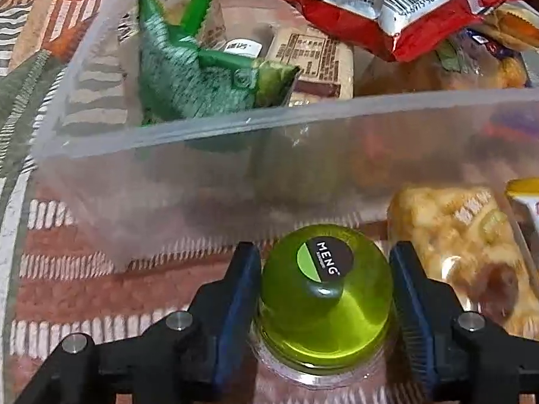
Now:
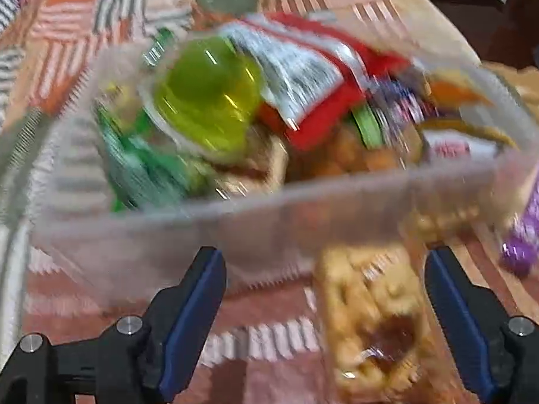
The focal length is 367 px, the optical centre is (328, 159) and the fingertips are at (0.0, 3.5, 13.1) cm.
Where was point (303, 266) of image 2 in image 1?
[365, 214]
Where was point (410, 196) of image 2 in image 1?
[491, 129]
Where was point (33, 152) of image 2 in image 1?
[37, 97]
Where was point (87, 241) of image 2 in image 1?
[107, 162]
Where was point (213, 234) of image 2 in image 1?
[270, 165]
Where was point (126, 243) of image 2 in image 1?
[154, 177]
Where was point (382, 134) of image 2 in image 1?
[460, 63]
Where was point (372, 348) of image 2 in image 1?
[472, 300]
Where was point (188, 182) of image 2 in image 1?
[257, 81]
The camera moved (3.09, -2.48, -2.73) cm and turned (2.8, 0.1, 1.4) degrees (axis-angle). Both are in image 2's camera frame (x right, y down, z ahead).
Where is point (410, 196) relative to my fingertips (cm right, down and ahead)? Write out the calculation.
Same point in image 1: (491, 129)
Lens distortion: too large to triangulate
Estimated depth ≈ 16.0 cm
Right of the camera ≈ 3.7 cm
Down from the camera ≈ 1.7 cm
Offset = (right, down, depth) − fingertips = (3.7, 1.7, 16.0) − (0.0, 3.5, 13.1) = (3.7, -1.8, 2.9) cm
Between the fingers? no
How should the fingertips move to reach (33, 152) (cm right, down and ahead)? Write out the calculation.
Same point in image 1: (37, 97)
Lens distortion: too large to triangulate
Estimated depth ≈ 22.9 cm
Right of the camera ≈ -24.3 cm
Down from the camera ≈ -0.5 cm
Offset = (right, down, depth) − fingertips = (-24.3, -0.5, 22.9) − (0.0, 3.5, 13.1) = (-24.3, -4.0, 9.8) cm
Between the fingers? no
